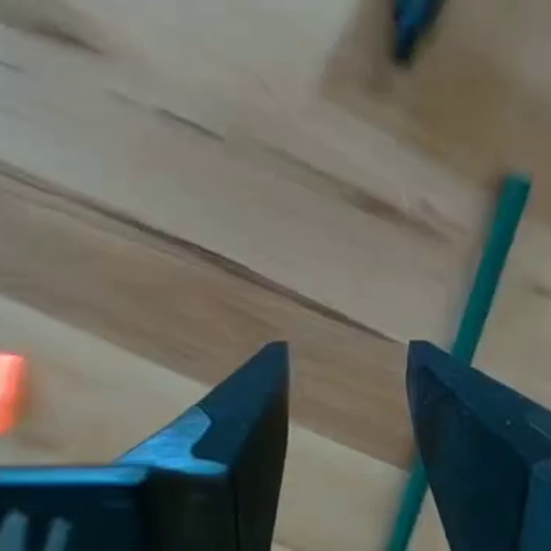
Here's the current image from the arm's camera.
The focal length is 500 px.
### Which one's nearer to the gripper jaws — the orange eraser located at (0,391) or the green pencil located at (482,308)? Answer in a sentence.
In the comparison of the orange eraser located at (0,391) and the green pencil located at (482,308), the gripper's nearest is the green pencil.

